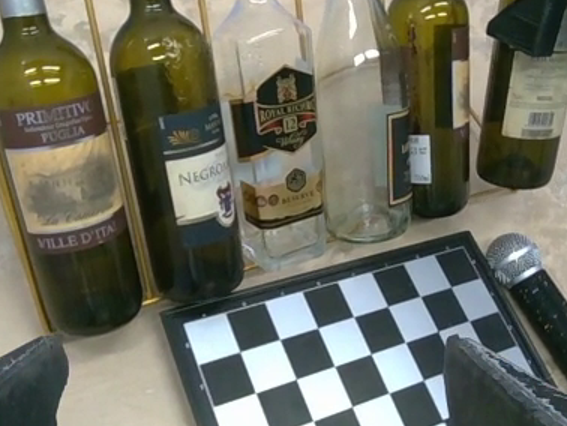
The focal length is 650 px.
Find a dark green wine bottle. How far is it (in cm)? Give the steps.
Location: (426, 9)
Opposite edges: (405, 50), (468, 42)
Apparent size = sqrt((468 - 405)^2 + (50 - 42)^2) = 64 px
Real size: about 5.5 cm
Distance = focal length * real size / apparent size = 650 * 5.5 / 64 = 55.9 cm
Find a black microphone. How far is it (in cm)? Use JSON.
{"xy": [515, 258], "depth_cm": 60.7}
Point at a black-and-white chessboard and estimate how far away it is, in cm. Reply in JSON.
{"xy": [308, 356], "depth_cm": 52.9}
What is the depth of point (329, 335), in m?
0.543
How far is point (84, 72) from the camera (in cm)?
42.3
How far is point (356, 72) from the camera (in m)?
0.524
